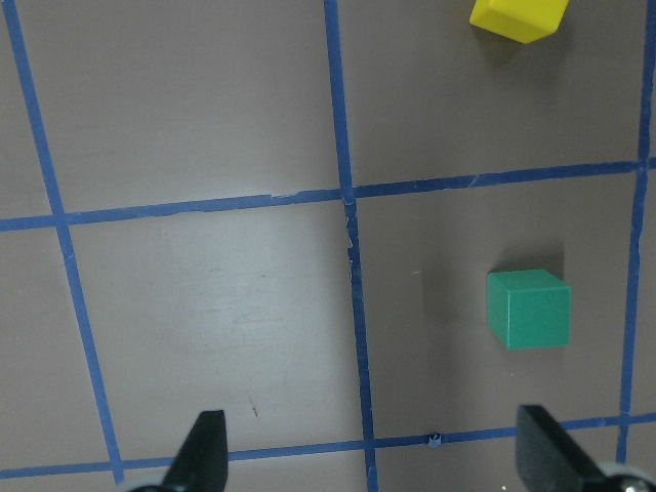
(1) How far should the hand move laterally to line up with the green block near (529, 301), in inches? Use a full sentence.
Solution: The horizontal offset in the image from the tool tip to the green block near (529, 301) is 5.4 in right.
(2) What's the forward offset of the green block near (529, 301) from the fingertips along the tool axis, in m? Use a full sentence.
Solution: Projected onto the approach axis, the distance from the fingertips to the green block near (529, 301) comes to 0.203 m.
